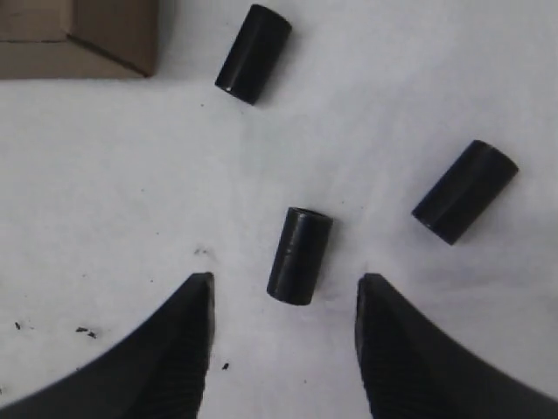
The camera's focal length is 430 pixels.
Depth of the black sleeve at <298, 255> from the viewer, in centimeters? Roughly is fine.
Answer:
16 cm
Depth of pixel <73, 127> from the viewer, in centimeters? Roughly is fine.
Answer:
20 cm
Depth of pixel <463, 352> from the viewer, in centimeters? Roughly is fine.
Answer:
8 cm
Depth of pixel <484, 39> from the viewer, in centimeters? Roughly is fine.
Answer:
16 cm
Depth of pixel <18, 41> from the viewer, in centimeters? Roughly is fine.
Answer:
15 cm
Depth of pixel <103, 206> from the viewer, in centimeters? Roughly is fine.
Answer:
20 cm
